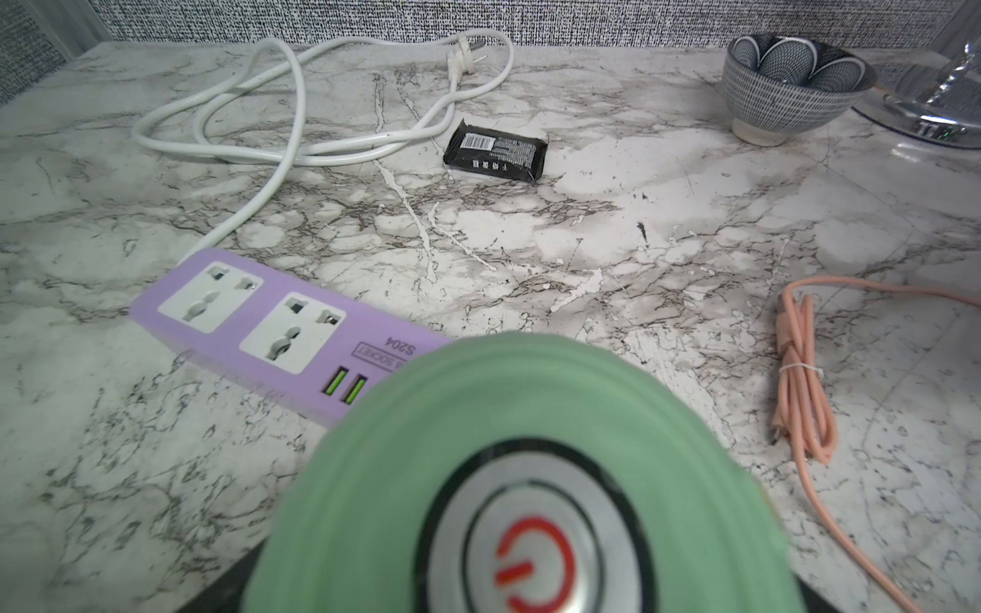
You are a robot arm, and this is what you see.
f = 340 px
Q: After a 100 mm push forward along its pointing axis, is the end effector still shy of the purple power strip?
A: No
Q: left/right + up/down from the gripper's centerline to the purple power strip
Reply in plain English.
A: 55 mm to the left and 10 mm up.
